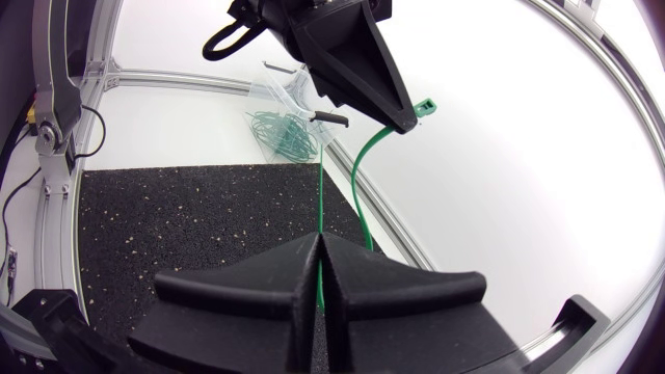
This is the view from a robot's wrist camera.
Camera-to-point at column 196, row 196 range? Answer: About 37.8 cm.
Camera-to-point at column 221, row 118 range? Answer: About 60.0 cm.
Camera-to-point at column 262, row 25 range? Answer: About 16.4 cm.
Camera-to-point at column 290, row 263 range? Answer: About 6.3 cm.
Camera-to-point at column 310, row 213 range? Answer: About 50.4 cm.
